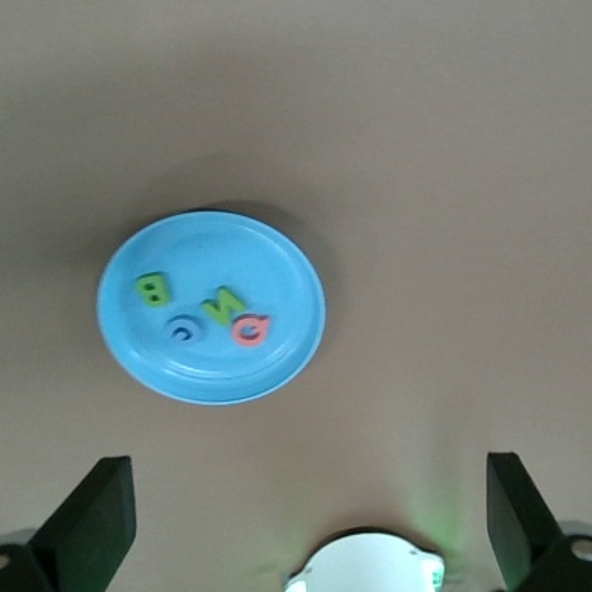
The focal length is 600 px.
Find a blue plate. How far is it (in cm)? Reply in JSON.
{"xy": [210, 299], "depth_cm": 54.9}
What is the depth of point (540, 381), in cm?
62.5
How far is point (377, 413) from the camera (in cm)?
62.5
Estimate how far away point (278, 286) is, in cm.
55.0
